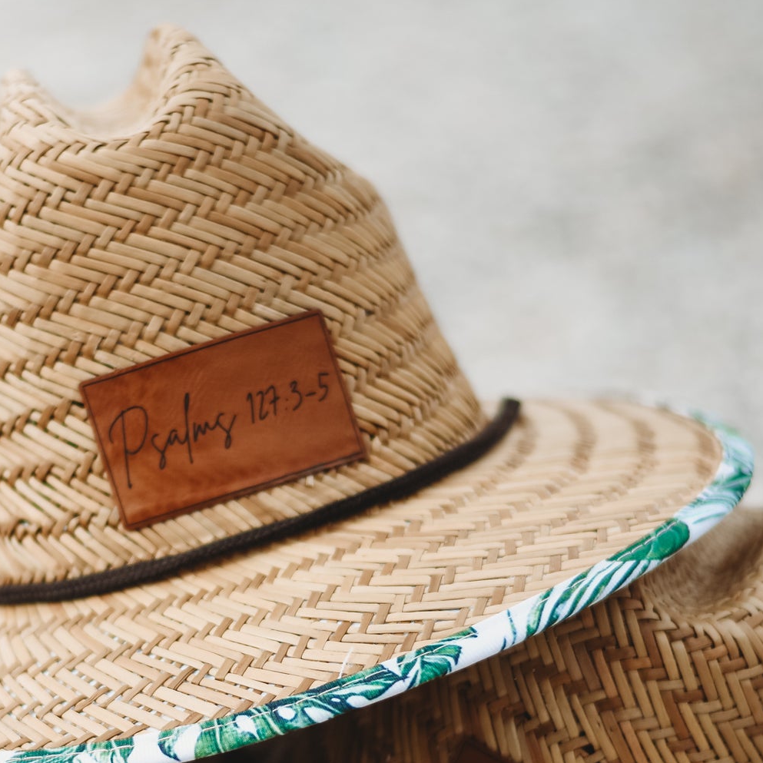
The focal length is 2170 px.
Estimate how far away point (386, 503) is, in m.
0.663
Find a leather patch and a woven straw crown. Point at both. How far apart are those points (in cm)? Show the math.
Leather patch: at (224, 419), depth: about 65.2 cm
Woven straw crown: at (142, 293), depth: about 64.7 cm
Difference in the image plane: about 4.4 cm
Depth difference = 65.2 - 64.7 = 0.5 cm
Total distance = sqrt(difference in the image plane^2 + depth difference^2) = sqrt(4.4^2 + 0.5^2) = 4.4 cm
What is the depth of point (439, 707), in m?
0.650
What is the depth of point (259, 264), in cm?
65.8
